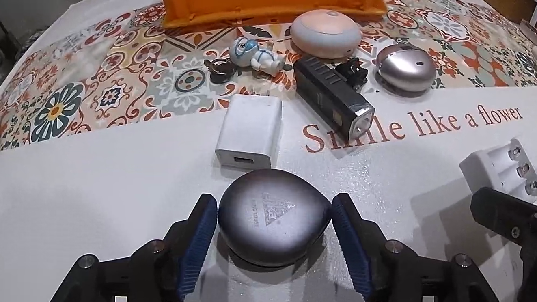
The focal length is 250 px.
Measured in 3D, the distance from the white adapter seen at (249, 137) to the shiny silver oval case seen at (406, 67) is 5.8 inches.
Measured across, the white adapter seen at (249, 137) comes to 1.5 inches.
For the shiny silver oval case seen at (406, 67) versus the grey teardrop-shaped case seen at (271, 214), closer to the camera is the grey teardrop-shaped case.
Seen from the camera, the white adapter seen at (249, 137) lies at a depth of 6.0 inches.
